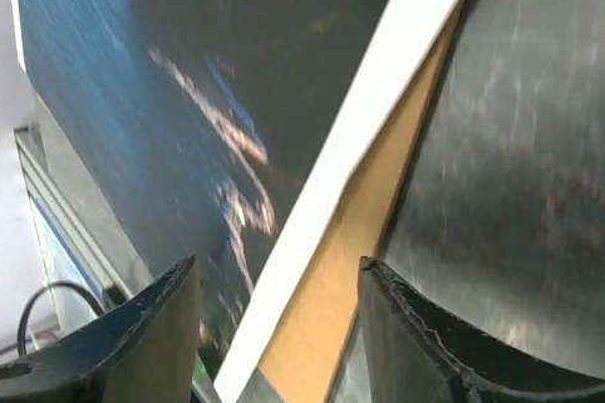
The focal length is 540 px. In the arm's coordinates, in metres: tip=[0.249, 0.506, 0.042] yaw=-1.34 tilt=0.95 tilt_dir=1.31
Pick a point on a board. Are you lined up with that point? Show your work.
Board: at (345, 283)
Spot straight below the gripper: (347, 237)
Offset right in the picture ≈ 0.000 m
Offset up in the picture ≈ -0.016 m
Picture right, in the arm's axes = (cos(yaw), sin(yaw)) = (cos(-1.34), sin(-1.34)) = (0.229, -0.973)
Picture up, in the arm's axes = (-sin(yaw), cos(yaw)) = (0.973, 0.229)
Move = offset right * picture right + offset up * picture up = 0.000 * (0.229, -0.973) + (-0.016) * (0.973, 0.229) = (-0.016, -0.004) m
New position = tip + move = (0.249, 0.506) + (-0.016, -0.004) = (0.233, 0.502) m
Distance to move = sqrt((-0.016)^2 + (-0.004)^2) = 0.016 m
Lined up (within 0.02 m)? 0.016 < 0.02, so yes
